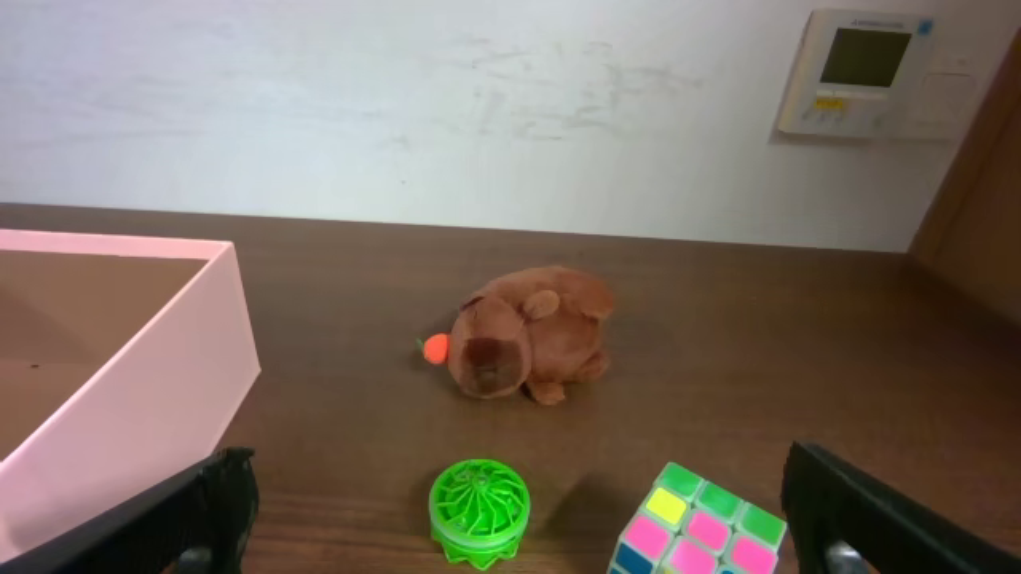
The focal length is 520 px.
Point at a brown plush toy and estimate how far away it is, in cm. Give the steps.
Position in the image: (527, 335)
Edges: (453, 329), (600, 338)
Apparent size = √((600 - 453)² + (338 - 329)²) = 147 px
True size ≈ 10.0 cm
Depth = focal length · true size / apparent size = 520 · 10.0 / 147 = 35.4 cm
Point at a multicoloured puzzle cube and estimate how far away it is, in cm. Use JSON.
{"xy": [696, 533], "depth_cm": 22.0}
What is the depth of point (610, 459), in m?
0.33
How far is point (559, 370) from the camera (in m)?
0.35
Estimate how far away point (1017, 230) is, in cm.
54.6
